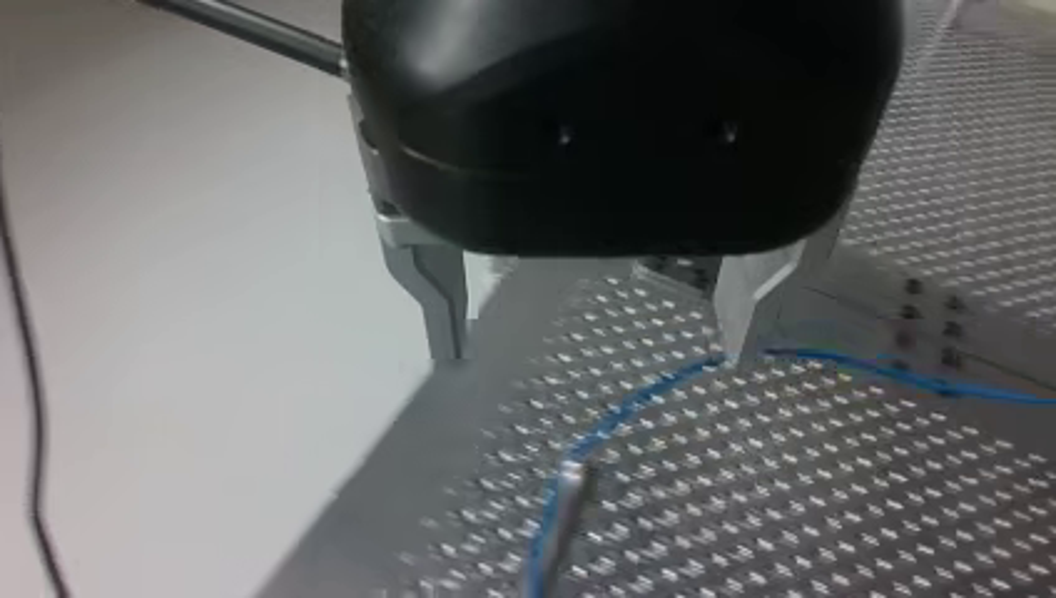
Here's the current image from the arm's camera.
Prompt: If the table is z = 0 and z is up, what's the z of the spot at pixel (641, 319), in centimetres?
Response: 0.0 cm

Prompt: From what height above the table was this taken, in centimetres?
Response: 34.0 cm

